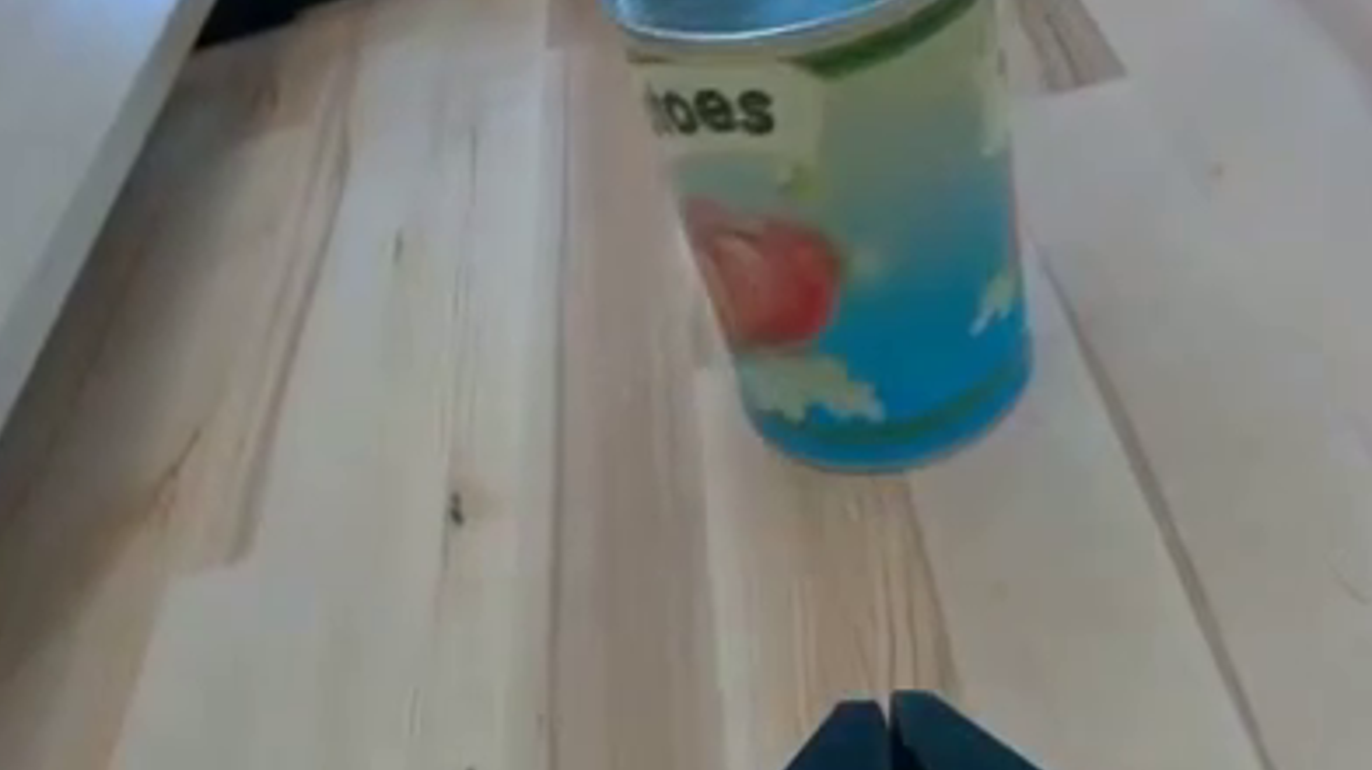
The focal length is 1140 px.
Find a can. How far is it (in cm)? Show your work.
Position in the image: (834, 204)
Edges: (677, 197), (1008, 169)
Span in pixels = sqrt((1008 - 677)^2 + (197 - 169)^2) = 332 px
Real span ≈ 6.3 cm
Depth = focal length * real span / span in pixels = 1140 * 6.3 / 332 = 21.6 cm
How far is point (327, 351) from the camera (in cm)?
31.6
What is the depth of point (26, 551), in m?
0.288
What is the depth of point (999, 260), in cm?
22.7
